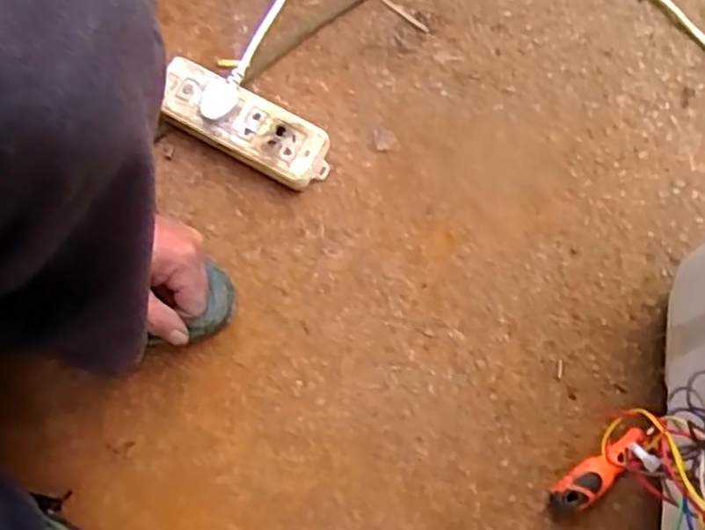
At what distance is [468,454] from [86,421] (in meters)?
0.339

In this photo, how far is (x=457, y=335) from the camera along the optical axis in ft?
2.071

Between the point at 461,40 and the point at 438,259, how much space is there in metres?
0.237

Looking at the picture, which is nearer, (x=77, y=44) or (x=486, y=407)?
(x=77, y=44)

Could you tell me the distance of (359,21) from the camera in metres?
0.731

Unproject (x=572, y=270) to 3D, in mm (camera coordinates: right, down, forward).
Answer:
(203, 5, 644)

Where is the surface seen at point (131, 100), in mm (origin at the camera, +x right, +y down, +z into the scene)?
(-78, -58, 247)

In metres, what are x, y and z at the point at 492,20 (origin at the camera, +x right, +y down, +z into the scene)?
(0.145, -0.253, 0.725)

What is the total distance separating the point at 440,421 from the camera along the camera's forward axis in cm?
60.9

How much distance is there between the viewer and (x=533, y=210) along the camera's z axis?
2.200ft

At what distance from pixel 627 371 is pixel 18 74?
1.807ft

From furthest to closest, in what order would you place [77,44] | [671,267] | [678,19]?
[678,19] > [671,267] > [77,44]

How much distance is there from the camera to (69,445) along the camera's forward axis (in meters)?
0.620

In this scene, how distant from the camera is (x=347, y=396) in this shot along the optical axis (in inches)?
24.38

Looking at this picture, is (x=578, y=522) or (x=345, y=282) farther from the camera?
(x=345, y=282)

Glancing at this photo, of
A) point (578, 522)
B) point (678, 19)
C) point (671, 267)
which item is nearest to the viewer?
point (578, 522)

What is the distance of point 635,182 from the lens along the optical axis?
66.8 cm

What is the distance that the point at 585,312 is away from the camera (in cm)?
63.2

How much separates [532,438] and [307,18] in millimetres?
477

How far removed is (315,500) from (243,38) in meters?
0.468

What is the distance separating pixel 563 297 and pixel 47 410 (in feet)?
1.568

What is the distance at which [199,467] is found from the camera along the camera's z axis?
2.001ft

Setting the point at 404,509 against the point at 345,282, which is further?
the point at 345,282
